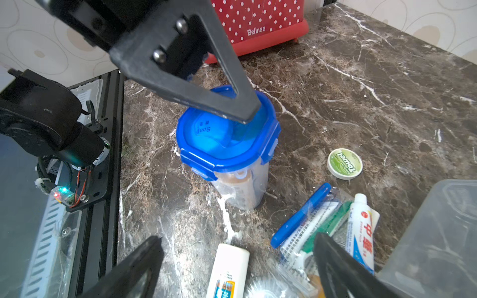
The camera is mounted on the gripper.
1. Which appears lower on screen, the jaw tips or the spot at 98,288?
the spot at 98,288
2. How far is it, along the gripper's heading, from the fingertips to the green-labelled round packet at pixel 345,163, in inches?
6.0
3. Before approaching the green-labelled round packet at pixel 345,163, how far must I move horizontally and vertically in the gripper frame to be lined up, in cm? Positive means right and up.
(+15.9, -4.2)
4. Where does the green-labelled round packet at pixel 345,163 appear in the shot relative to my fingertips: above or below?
above
